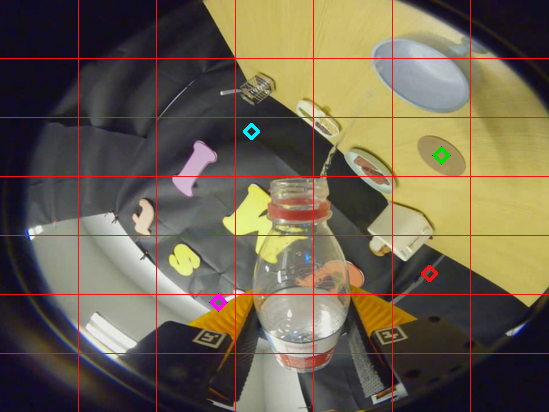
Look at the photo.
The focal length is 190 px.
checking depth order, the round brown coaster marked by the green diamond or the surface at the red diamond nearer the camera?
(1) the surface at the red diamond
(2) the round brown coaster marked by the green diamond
(2) the round brown coaster marked by the green diamond
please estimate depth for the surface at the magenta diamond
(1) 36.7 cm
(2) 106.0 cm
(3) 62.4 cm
(2) 106.0 cm
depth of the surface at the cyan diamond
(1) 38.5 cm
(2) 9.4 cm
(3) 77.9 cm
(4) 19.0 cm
(3) 77.9 cm
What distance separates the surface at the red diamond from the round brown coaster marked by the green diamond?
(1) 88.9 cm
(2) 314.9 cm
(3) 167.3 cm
(1) 88.9 cm
